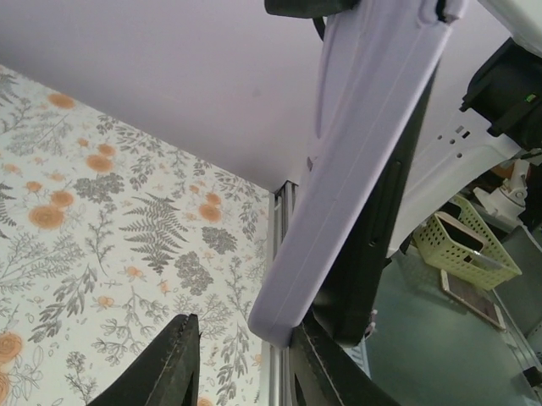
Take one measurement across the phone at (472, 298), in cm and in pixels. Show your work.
Actual span ≈ 16.2 cm
Edges: (441, 276), (503, 319)
Apparent span = √((503 − 441)² + (319 − 276)²) = 75 px
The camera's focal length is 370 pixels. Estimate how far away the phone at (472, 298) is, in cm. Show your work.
Distance from the camera = focal length × actual span ÷ apparent span = 370 × 16.2 ÷ 75 = 79.9 cm
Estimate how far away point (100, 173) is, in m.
0.57
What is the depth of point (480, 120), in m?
0.38
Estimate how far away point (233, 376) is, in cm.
42.5
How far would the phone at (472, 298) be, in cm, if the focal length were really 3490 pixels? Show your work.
Distance from the camera = focal length × actual span ÷ apparent span = 3490 × 16.2 ÷ 75 = 753.8 cm
